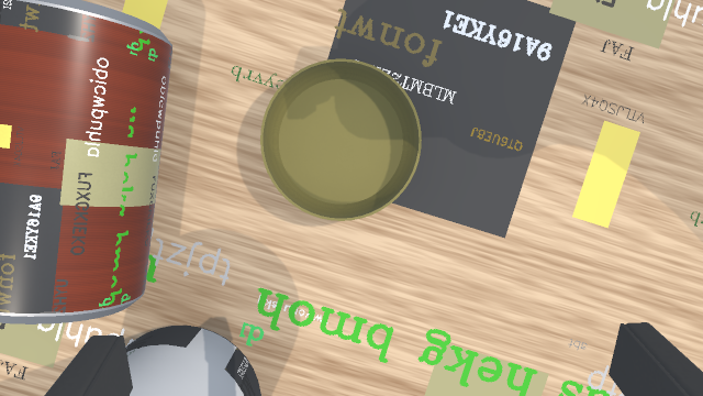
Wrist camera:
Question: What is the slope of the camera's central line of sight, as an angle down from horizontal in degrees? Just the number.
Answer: 86

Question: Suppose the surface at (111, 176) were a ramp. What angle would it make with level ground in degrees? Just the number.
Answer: 56

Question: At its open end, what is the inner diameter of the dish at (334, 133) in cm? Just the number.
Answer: 6.8

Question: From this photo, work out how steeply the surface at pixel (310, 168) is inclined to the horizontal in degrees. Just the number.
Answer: 0

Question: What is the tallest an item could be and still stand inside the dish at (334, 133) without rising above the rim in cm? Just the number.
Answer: 1.4

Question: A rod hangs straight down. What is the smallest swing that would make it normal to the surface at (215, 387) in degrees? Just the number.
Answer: 90

